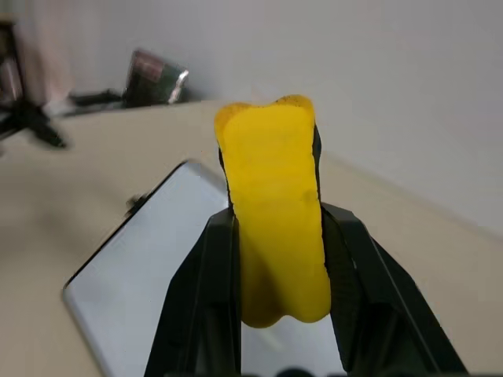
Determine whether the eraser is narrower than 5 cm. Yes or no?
Yes

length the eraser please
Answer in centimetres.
Approximately 5.8 cm

